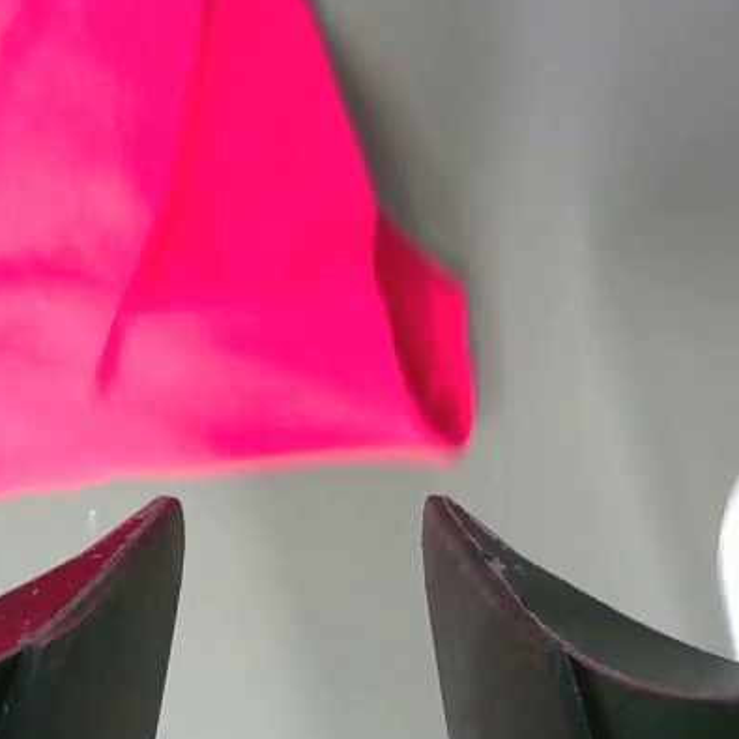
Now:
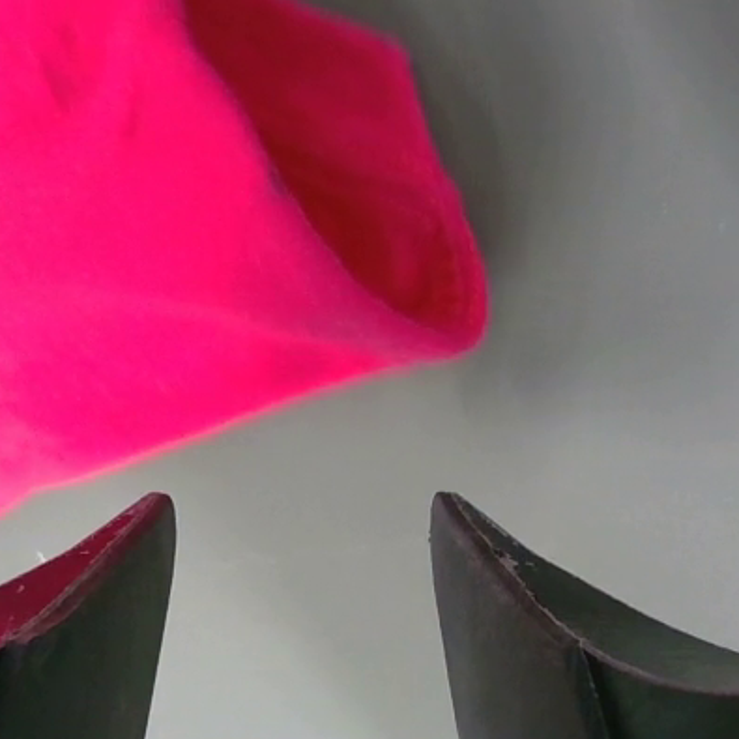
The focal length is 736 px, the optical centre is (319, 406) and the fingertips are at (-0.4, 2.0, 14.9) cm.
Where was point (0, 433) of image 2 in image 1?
[131, 426]
